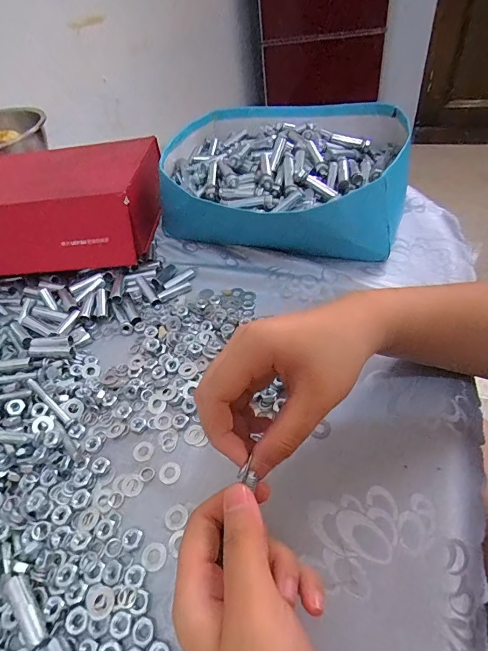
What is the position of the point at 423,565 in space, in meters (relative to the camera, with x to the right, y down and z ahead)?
(0.105, 0.141, 0.223)

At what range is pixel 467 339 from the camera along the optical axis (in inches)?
10.72

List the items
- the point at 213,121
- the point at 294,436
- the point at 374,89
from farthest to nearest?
the point at 374,89 → the point at 213,121 → the point at 294,436

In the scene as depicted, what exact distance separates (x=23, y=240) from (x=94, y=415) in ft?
0.791

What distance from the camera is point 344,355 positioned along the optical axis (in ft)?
0.696

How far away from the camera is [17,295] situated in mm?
438

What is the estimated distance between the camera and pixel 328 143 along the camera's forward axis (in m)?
0.467

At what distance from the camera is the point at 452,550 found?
0.229 m

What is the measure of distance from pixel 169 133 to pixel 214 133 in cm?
98.6

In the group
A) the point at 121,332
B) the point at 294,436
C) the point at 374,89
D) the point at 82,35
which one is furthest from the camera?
the point at 374,89

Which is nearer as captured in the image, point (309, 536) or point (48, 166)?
point (309, 536)

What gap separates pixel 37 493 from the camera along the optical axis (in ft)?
0.878

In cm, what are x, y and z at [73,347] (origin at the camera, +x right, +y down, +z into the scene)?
(-16.9, 2.2, 36.3)

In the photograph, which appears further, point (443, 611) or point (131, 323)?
point (131, 323)

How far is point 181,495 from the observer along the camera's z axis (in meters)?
0.267

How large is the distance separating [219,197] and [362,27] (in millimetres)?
1661

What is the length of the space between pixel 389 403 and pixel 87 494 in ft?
0.782

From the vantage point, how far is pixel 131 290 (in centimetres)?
41.8

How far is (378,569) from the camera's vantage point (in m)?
0.224

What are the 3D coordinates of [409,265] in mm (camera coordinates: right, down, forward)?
(178, -64, 410)

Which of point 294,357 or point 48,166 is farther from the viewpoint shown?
point 48,166

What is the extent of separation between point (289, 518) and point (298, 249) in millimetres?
281
